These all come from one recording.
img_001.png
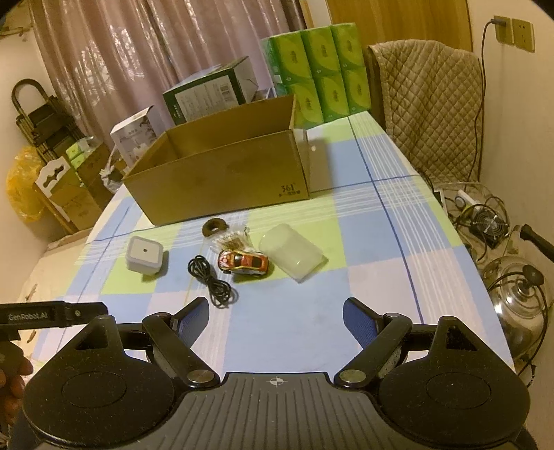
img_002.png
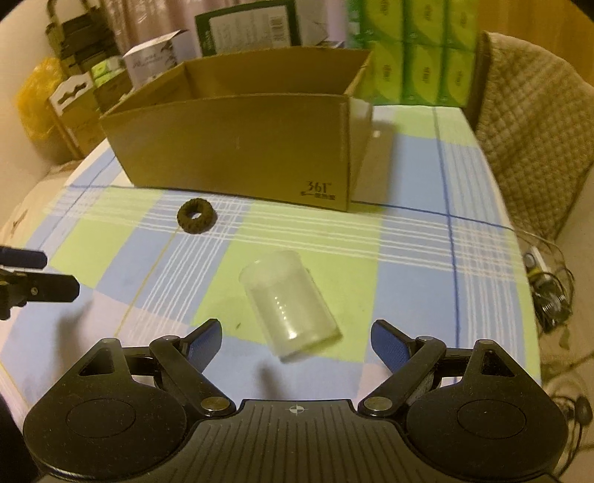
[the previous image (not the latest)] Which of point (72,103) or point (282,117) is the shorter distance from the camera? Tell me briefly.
Point (282,117) sits closer.
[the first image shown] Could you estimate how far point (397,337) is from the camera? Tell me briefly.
That's 74 mm.
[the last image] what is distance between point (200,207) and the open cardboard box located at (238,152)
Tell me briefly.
Around 84 mm, point to point.
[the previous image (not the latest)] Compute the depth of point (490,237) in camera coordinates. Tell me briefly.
582 mm or so.
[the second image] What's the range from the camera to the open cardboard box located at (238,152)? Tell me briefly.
Approximately 265 mm.
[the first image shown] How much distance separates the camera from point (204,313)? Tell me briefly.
Depth: 117 mm.
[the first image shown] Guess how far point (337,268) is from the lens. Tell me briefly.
322 mm, roughly.
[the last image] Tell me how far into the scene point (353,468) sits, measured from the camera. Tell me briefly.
Its depth is about 38 mm.
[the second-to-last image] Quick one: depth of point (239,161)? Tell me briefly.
387 mm from the camera.
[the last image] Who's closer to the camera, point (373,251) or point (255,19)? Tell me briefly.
Point (373,251), by the look of it.
